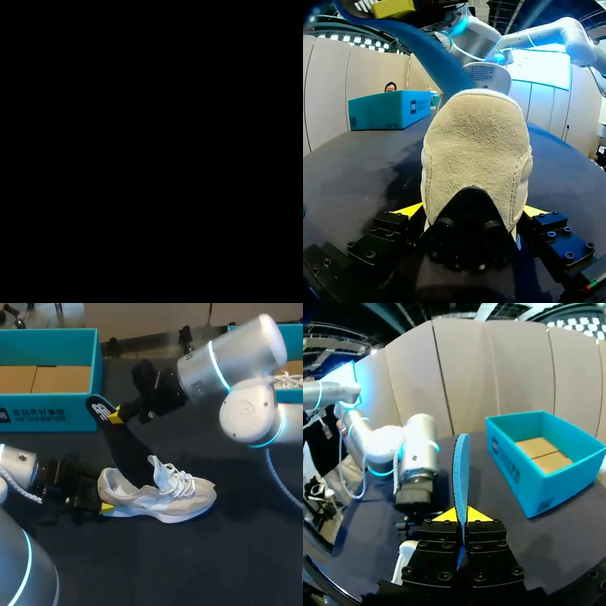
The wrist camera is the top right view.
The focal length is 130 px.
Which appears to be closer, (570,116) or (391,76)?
(570,116)

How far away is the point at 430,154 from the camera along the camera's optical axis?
0.273 feet

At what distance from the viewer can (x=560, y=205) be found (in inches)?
5.14

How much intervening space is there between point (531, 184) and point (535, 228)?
13.7 centimetres

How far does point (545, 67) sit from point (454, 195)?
185.7cm

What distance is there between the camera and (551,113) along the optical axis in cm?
169.6

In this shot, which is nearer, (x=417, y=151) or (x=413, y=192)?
(x=413, y=192)

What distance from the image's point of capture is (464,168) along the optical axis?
0.249ft

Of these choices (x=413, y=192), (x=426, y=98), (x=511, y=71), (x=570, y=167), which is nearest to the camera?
(x=413, y=192)

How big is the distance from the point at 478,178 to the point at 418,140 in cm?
30.4

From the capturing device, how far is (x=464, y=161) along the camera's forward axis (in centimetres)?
7.6

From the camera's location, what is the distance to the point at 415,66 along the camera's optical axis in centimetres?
233.7

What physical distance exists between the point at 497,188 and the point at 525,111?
90.69 inches

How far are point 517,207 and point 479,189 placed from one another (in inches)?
1.13

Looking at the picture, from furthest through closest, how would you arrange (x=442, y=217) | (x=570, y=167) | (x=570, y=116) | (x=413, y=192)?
1. (x=570, y=116)
2. (x=570, y=167)
3. (x=413, y=192)
4. (x=442, y=217)

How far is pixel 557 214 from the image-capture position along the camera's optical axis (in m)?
0.07

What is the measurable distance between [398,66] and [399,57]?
0.23 metres

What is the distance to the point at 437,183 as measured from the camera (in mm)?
80

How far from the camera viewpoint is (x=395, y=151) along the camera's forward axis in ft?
0.94

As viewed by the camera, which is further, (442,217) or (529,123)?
(529,123)

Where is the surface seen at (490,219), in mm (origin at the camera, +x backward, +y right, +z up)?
(-61, 18, -35)

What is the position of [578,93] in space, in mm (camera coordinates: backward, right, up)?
(-1417, 2149, 1089)

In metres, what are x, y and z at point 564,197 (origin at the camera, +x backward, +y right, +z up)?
(-0.143, 0.166, -0.071)
